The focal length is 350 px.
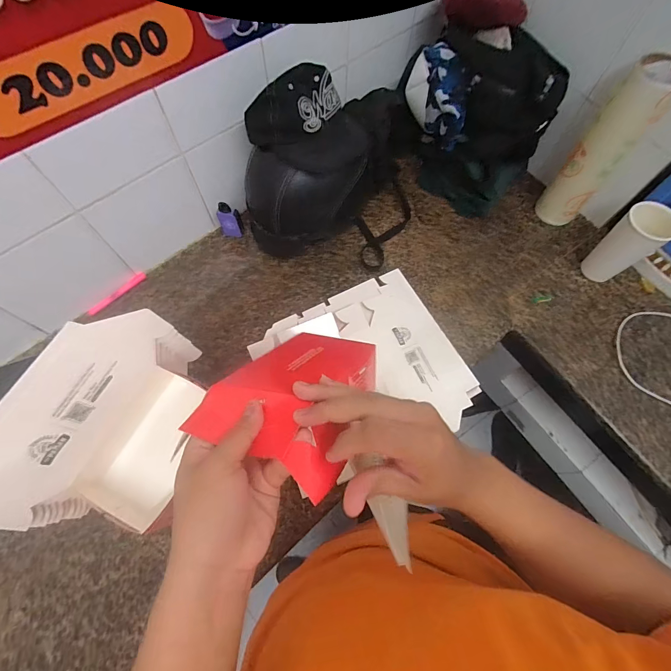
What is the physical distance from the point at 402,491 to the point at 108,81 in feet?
2.07

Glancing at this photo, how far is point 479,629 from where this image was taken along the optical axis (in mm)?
226

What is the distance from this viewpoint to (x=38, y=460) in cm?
40.3

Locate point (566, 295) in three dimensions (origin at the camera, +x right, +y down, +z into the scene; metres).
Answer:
(0.483, -0.083, 0.738)

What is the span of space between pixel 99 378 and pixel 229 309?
12.65 inches

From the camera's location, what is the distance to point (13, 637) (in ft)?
1.69

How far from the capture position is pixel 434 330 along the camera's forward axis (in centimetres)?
67.5

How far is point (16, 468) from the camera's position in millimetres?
387

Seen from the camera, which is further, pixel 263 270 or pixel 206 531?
pixel 263 270

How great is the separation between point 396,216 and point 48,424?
0.73m

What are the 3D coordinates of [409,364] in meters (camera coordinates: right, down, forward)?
(0.137, 0.053, 0.654)

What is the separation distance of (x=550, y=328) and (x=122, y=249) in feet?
2.85

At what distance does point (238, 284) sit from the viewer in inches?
29.47

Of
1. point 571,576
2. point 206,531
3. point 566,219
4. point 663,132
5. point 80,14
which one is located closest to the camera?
point 206,531

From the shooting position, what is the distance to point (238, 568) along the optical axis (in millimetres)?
254

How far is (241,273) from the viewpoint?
760 mm

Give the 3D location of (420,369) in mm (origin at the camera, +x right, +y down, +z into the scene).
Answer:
(156, 62, 649)

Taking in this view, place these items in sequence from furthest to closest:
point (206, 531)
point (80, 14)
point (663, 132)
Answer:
point (663, 132) → point (80, 14) → point (206, 531)

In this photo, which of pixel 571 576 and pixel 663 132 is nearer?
pixel 571 576

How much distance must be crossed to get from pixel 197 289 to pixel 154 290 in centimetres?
9.0

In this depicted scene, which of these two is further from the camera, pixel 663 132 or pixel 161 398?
pixel 663 132

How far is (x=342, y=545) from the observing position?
415 millimetres

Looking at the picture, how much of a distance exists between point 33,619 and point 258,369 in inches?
21.74
